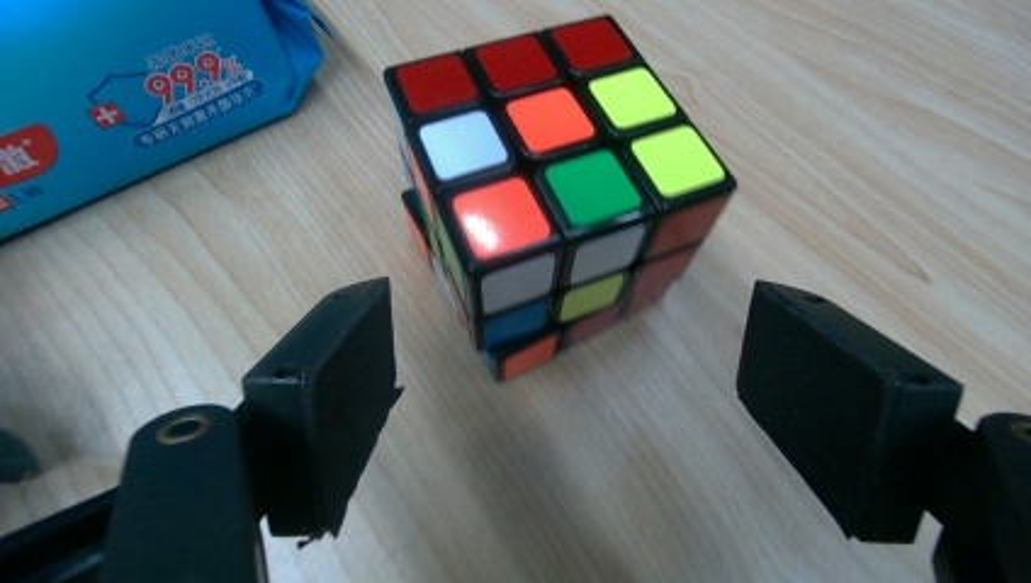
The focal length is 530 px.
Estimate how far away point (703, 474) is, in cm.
12.9
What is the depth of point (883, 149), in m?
0.179
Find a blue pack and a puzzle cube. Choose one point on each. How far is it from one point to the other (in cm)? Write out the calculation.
Blue pack: at (142, 78), depth: about 14.0 cm
Puzzle cube: at (567, 195), depth: about 10.1 cm
Offset in the image plane: about 11.6 cm
Depth offset = 14.0 - 10.1 = 3.9 cm
Straight-line distance = sqrt(offset in the image plane^2 + depth offset^2) = sqrt(11.6^2 + 3.9^2) = 12.2 cm
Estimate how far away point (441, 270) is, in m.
0.133
